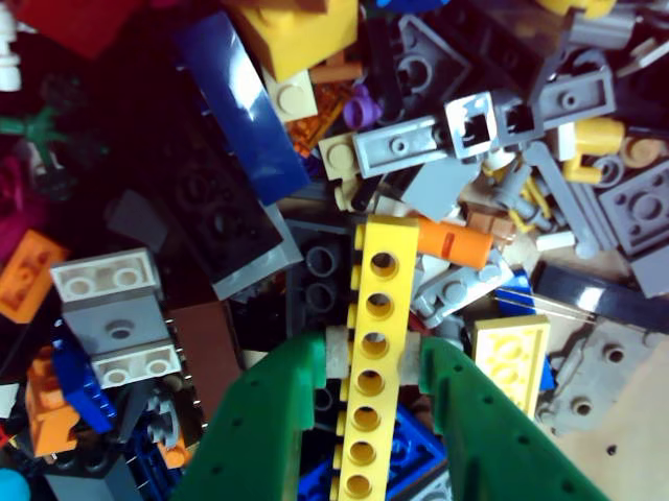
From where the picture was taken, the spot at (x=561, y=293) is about 135 mm away.
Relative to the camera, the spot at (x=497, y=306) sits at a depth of 137 mm.
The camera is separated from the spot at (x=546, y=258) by 134 mm.
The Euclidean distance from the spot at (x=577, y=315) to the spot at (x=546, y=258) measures 28 mm.
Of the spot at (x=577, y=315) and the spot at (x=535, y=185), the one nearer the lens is the spot at (x=535, y=185).
